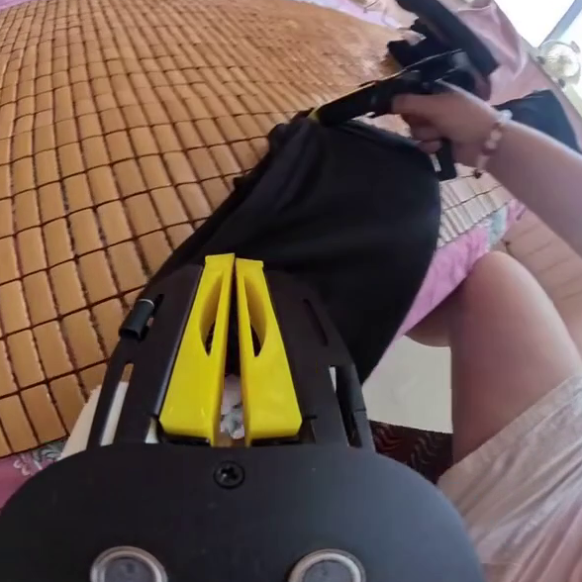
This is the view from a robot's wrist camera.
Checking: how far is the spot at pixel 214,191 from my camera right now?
~204 mm
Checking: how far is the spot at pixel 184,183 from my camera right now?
~195 mm
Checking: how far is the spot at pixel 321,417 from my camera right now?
~67 mm
